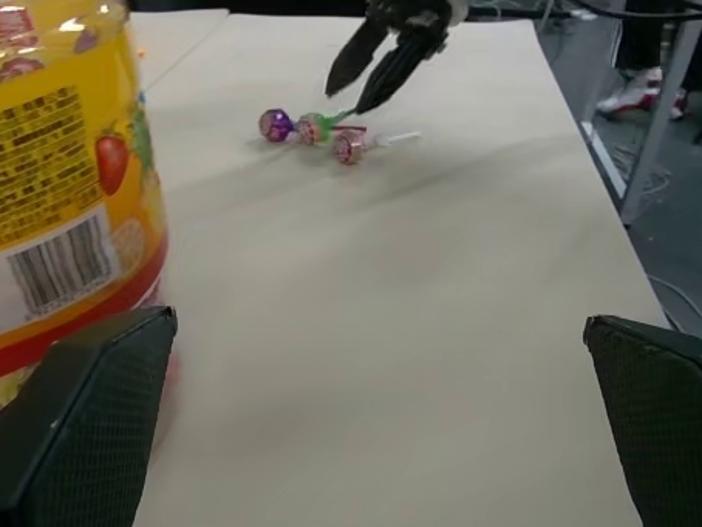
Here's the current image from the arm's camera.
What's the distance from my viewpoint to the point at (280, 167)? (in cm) 43.7 centimeters.
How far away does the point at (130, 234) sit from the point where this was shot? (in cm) 17.2 centimeters.
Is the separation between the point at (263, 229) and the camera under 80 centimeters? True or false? True.
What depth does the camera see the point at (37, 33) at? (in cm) 13.3 centimeters.
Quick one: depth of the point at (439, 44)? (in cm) 43.2 centimeters.
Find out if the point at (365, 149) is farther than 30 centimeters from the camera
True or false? True.
